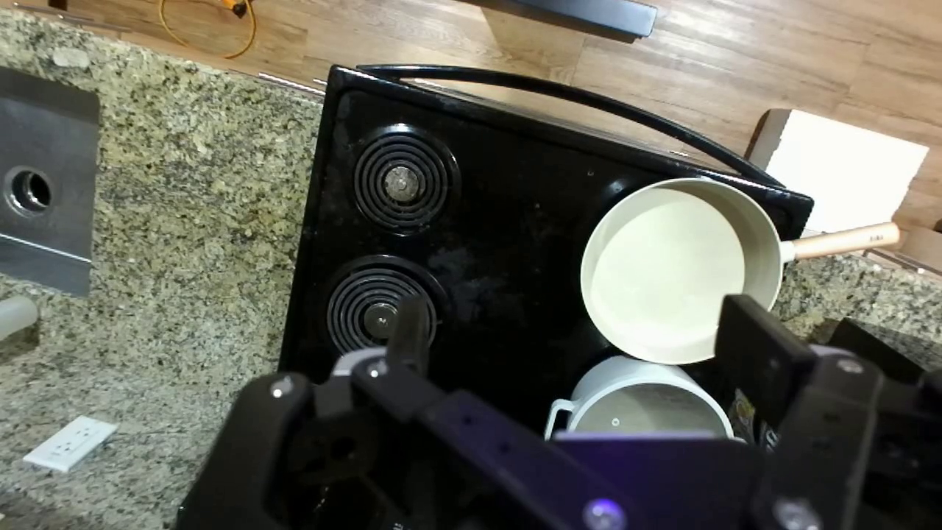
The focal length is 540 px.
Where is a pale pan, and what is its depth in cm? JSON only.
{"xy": [670, 266], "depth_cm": 81.9}
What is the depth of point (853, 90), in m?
1.527
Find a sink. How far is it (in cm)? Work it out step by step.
Location: (65, 147)
Opposite edges: (50, 81), (50, 287)
Size in the image = 287 - 81 = 206 px
True size ≈ 35.6 cm
Distance = focal length * true size / size in the image = 540 * 35.6 / 206 = 93.3 cm
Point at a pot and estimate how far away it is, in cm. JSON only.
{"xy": [647, 416], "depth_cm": 81.6}
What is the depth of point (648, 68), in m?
1.555
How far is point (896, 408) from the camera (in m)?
0.111
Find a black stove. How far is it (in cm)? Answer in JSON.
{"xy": [515, 221], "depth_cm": 82.8}
